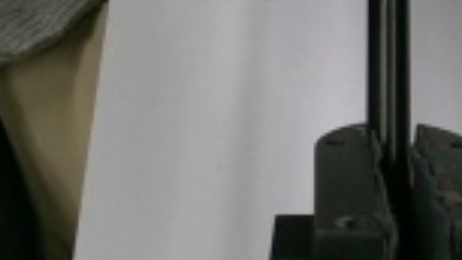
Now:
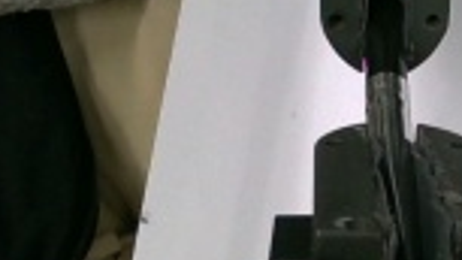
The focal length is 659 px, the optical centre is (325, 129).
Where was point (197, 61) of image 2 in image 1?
[122, 110]
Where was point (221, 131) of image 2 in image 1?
[151, 178]
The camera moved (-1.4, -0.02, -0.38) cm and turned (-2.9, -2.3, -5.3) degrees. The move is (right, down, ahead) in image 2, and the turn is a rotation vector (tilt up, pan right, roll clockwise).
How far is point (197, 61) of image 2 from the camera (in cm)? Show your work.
In image 1: (122, 110)
Lens distortion: small
Corrected for the turn = (122, 110) rotated by (2.9, 2.3, 5.3) degrees = (154, 60)
Shift in x = 154 - 197 = -43 px
Pixels from centre = 154 - 325 = -171 px
Depth = (focal length * move right - pixels from centre * move ahead) / shift = (659 * (-1.4) - (-171) * (-0.38)) / (-43) = (-922.6 - 64.98) / (-43) = -987.58 / (-43) = 23.0 cm
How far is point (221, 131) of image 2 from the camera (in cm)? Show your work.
In image 1: (151, 178)
Lens distortion: small
Corrected for the turn = (151, 178) rotated by (2.9, 2.3, 5.3) degrees = (177, 129)
Shift in x = 177 - 221 = -44 px
Pixels from centre = 177 - 325 = -148 px
Depth = (focal length * move right - pixels from centre * move ahead) / shift = (659 * (-1.4) - (-148) * (-0.38)) / (-44) = (-922.6 - 56.24) / (-44) = -978.84 / (-44) = 22.2 cm
